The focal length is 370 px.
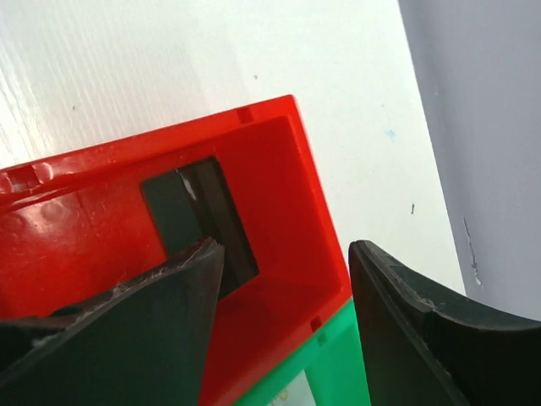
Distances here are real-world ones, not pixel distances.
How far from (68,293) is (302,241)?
126 millimetres

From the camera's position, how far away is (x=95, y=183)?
20.2 cm

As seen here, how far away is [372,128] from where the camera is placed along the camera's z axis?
35.5cm

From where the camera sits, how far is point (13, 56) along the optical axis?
0.185m

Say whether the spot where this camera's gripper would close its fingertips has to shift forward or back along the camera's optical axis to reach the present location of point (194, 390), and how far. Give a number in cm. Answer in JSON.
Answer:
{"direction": "back", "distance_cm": 3.5}

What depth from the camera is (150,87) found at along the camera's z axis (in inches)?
8.87

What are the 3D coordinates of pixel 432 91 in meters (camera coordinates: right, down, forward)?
(0.196, -0.135, 0.428)

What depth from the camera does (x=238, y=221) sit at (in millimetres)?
251

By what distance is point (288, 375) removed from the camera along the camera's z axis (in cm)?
17.9

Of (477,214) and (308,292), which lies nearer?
(308,292)

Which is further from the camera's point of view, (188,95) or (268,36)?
(268,36)

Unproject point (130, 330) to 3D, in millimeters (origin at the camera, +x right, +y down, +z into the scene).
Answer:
(-26, 23, 69)

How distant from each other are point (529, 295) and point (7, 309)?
20.37 inches

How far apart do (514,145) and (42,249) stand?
443 millimetres

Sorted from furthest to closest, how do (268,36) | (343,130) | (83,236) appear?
(343,130), (268,36), (83,236)

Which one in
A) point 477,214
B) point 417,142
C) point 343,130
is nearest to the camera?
point 343,130

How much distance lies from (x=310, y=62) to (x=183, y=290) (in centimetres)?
26.0

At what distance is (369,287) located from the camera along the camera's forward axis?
0.376 feet

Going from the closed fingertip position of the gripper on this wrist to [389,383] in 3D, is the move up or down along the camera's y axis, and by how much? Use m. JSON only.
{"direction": "down", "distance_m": 0.030}

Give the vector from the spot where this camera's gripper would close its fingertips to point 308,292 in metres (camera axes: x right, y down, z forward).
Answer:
(0.016, 0.035, 0.066)

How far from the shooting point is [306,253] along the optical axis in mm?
214

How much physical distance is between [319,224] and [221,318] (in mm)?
85

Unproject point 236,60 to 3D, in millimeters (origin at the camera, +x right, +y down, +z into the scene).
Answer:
(-24, -103, 264)

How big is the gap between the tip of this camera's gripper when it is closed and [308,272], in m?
0.075

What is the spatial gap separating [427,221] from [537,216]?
125mm

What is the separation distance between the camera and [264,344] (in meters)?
0.179
